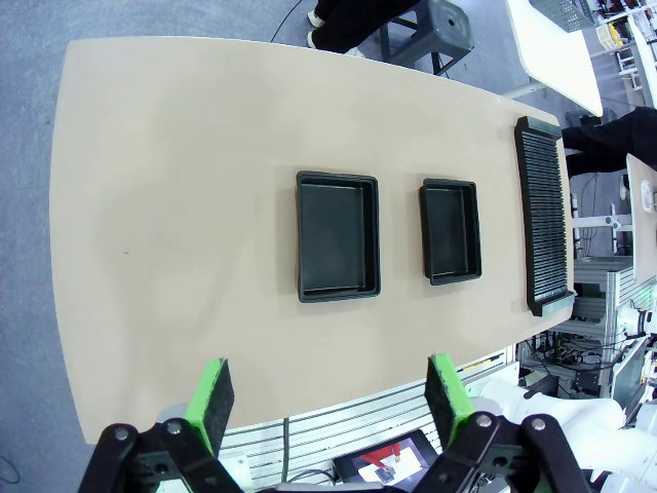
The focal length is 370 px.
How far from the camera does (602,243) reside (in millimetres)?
2904

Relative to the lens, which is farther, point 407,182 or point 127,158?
point 407,182

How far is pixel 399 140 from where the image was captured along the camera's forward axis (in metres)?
0.637

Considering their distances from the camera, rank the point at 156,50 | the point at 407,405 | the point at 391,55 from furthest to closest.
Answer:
the point at 391,55
the point at 407,405
the point at 156,50

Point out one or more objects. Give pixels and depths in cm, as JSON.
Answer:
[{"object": "long black ribbed rack", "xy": [541, 216], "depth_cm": 80.4}]

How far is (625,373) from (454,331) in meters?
1.614

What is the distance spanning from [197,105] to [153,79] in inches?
3.14

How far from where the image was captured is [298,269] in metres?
0.530

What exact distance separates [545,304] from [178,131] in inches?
33.53

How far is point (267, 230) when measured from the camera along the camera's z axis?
1.751 feet

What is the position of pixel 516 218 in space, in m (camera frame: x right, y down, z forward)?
(0.444, -0.079, 0.790)

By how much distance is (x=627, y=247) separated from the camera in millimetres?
3015

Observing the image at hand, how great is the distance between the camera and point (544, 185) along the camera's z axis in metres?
0.811

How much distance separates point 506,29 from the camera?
7.327 feet

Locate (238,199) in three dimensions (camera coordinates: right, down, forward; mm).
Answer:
(-127, -74, 514)

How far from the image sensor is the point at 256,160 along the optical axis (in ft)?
1.720

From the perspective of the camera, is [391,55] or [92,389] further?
[391,55]

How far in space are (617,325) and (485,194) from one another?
4.629 ft
